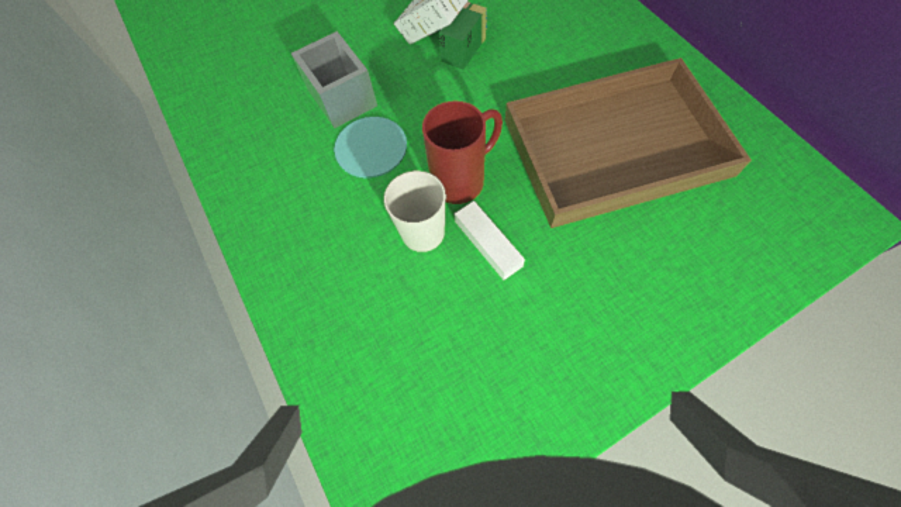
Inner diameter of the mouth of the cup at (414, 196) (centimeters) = 6.2
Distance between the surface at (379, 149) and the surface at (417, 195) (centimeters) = 11.8
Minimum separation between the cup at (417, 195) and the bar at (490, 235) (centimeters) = 1.4
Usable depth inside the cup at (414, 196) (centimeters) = 8.1
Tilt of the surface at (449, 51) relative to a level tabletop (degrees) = 90
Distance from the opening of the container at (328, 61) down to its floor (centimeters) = 5.7
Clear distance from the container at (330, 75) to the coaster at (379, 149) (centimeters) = 0.9
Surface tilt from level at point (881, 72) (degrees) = 90
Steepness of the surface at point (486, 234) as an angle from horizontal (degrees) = 1
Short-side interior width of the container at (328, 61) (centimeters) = 5.3
